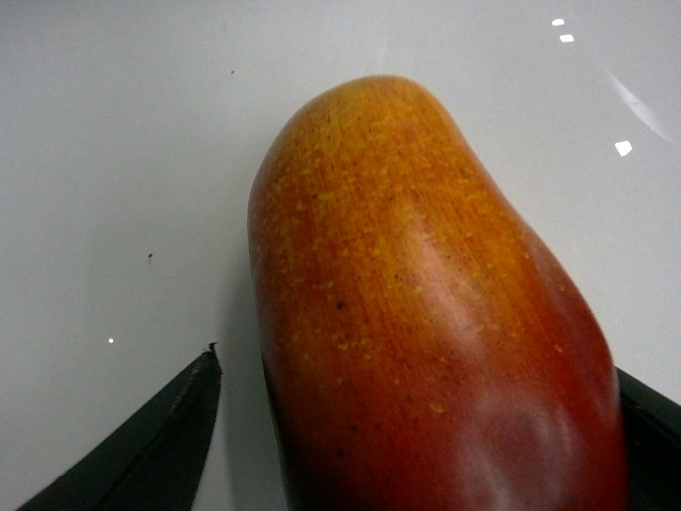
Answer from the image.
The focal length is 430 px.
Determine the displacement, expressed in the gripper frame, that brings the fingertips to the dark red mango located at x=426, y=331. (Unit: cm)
right by 0.2cm, up by 3.1cm and back by 2.6cm
